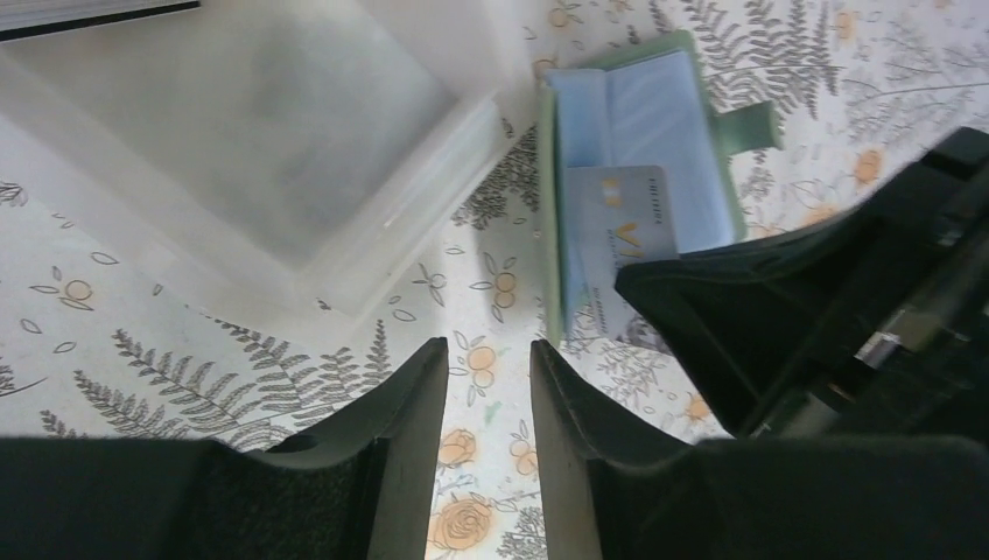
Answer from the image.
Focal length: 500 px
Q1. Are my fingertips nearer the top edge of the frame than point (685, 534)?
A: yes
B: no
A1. A

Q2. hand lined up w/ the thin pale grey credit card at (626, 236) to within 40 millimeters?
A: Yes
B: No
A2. B

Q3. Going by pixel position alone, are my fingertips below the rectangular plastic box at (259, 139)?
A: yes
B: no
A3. A

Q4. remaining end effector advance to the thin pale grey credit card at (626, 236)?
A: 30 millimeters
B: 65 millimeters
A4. B

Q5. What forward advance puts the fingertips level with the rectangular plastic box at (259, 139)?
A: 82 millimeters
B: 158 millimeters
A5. A

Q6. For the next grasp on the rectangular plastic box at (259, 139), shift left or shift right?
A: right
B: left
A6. B

